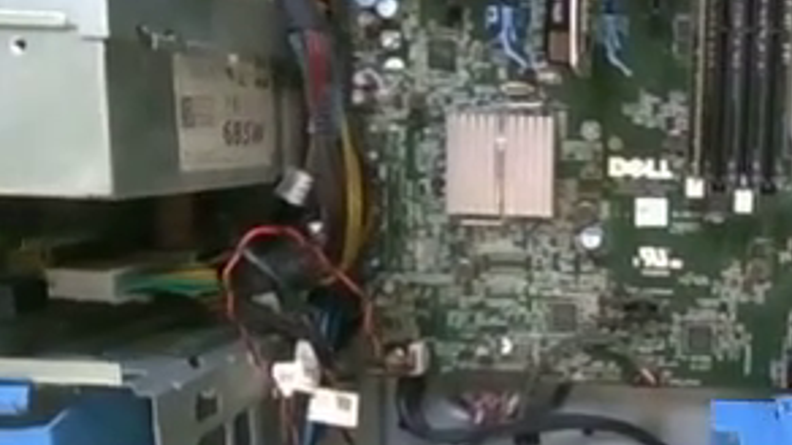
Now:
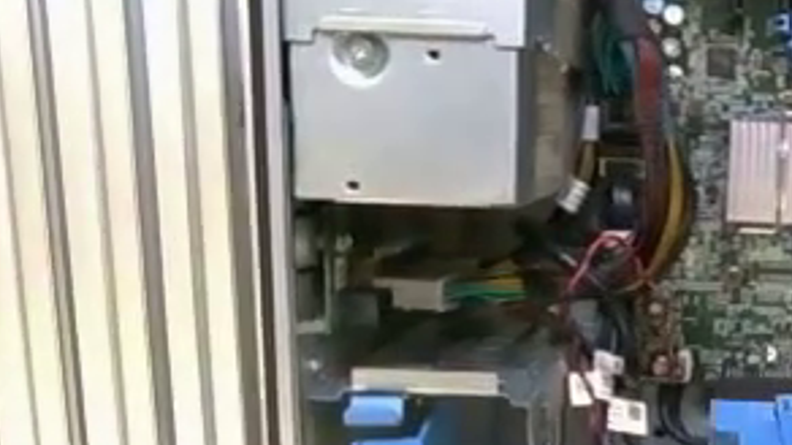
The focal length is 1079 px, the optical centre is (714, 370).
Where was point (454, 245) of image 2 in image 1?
[160, 237]
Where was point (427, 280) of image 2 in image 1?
[99, 271]
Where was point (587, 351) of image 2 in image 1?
[291, 343]
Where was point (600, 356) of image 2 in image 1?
[302, 348]
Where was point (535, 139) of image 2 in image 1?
[174, 130]
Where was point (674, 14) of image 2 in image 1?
[388, 7]
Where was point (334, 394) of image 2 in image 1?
out of view
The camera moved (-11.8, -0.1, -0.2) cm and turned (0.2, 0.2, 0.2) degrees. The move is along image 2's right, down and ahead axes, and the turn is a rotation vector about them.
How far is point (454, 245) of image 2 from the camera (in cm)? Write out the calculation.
Same point in image 1: (160, 237)
Lens distortion: small
Without the rotation = (160, 237) rotated by (-0.2, -0.2, -0.2) degrees = (155, 243)
Shift in x = 155 − 454 = -299 px
Pixels from centre = 155 − 714 = -559 px
Depth = (focal length × move right − pixels from centre × move ahead) / shift = (1079 × (-11.8) − (-559) × (-0.2)) / (-299) = (-12732.2 − 111.8) / (-299) = -12844 / (-299) = 43.0 cm
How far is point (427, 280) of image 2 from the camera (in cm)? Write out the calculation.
Same point in image 1: (99, 271)
Lens distortion: too large to triangulate
Estimated depth ≈ 37.9 cm
